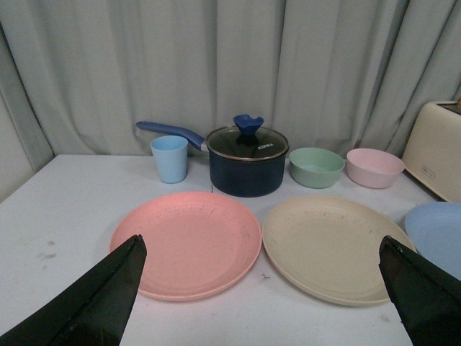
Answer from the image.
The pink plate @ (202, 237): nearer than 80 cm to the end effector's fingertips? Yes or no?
yes

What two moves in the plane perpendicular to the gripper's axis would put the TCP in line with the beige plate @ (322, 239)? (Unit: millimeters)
140 mm right, then 250 mm down

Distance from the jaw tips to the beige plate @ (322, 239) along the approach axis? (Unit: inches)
approximately 10.8 in

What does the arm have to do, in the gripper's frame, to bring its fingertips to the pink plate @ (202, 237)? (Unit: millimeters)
54 mm left, then 253 mm down, then 283 mm forward

